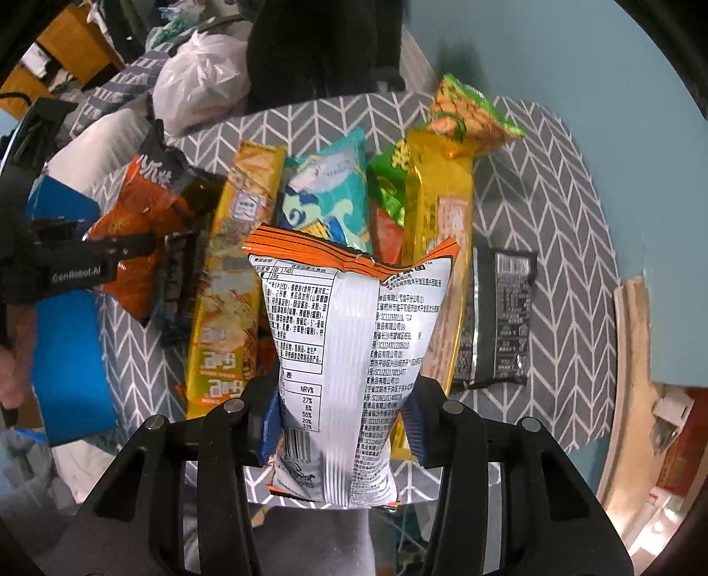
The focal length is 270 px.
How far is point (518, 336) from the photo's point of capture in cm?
16.0

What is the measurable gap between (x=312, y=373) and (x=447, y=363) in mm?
93

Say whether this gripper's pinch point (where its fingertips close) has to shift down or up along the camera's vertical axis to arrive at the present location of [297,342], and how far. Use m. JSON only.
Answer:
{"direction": "up", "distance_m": 0.020}

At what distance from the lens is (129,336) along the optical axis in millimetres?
220

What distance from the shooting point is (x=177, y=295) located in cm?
19.2

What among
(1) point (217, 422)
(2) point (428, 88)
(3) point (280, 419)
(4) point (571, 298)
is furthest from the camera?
(2) point (428, 88)

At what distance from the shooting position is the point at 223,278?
0.511 feet

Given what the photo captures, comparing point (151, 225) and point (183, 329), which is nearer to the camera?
point (151, 225)

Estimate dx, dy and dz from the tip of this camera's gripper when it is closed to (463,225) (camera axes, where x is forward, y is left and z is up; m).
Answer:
(0.001, -0.062, 0.068)

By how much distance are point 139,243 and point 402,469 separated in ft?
0.86

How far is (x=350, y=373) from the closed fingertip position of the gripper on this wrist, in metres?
0.05

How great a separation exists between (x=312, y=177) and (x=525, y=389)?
0.24 meters

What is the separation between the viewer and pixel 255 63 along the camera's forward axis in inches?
10.38

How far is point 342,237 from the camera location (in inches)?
6.37

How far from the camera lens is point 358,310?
0.257 ft

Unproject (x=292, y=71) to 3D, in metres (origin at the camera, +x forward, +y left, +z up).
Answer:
(0.312, 0.075, 0.323)

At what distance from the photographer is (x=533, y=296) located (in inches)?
7.35

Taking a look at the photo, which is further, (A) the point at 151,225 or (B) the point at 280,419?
(A) the point at 151,225

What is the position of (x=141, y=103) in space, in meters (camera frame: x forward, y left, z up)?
(0.872, 1.036, 0.941)

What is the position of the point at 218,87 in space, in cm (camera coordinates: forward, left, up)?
(41.5, 25.9, 41.7)

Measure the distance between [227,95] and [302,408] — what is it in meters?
0.62

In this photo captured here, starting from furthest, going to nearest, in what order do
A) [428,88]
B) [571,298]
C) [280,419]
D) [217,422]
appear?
[428,88]
[571,298]
[280,419]
[217,422]

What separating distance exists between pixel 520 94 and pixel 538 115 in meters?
0.12

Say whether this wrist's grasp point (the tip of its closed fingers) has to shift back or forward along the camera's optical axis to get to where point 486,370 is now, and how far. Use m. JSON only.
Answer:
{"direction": "forward", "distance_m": 0.030}

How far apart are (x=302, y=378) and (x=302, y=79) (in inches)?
17.56

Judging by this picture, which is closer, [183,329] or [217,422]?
[217,422]

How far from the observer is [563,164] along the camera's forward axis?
0.654 feet
